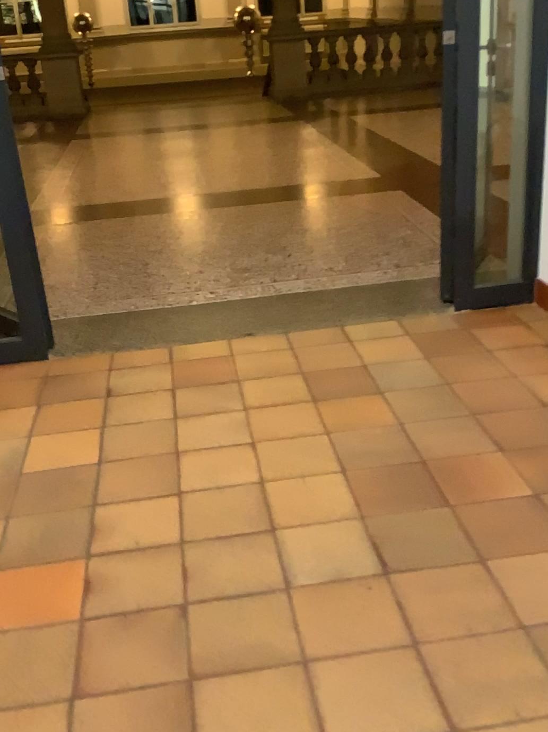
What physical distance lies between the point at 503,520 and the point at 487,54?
2.64m

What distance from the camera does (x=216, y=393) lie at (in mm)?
3148

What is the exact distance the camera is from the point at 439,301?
12.5 feet

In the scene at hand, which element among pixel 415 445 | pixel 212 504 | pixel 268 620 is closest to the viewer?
pixel 268 620

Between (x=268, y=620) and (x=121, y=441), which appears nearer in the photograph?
(x=268, y=620)

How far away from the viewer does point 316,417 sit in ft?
9.57

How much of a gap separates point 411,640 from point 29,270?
215cm

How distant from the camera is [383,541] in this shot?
7.42ft

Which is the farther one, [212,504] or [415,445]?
[415,445]

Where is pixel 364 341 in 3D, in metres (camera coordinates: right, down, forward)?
(0.37, -0.10, 3.50)

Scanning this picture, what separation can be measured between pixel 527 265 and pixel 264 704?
2506 mm

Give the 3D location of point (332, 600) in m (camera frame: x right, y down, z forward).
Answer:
(0.14, 0.56, 2.06)

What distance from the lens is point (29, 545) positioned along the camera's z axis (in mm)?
2356

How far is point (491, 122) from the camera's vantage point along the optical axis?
3.84 meters

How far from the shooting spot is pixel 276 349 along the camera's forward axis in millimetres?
3480

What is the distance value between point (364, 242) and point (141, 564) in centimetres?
293

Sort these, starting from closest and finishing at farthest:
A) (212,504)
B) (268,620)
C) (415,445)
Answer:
(268,620) → (212,504) → (415,445)

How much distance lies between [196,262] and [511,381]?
7.01 feet

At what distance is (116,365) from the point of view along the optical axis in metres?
3.44

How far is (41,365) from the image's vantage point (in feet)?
11.4

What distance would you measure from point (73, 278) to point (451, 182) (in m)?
2.04

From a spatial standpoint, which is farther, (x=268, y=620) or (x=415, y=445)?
(x=415, y=445)

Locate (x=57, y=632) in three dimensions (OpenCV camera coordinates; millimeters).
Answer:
(-512, 628, 2028)
